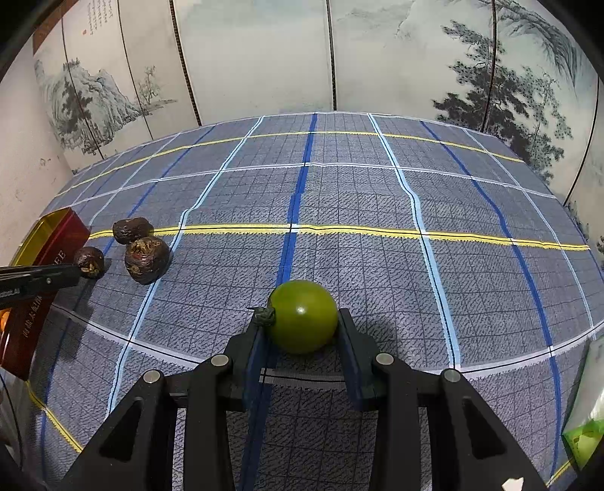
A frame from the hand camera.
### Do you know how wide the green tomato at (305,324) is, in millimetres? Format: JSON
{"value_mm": 28}

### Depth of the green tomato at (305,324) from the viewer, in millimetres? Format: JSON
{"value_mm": 97}

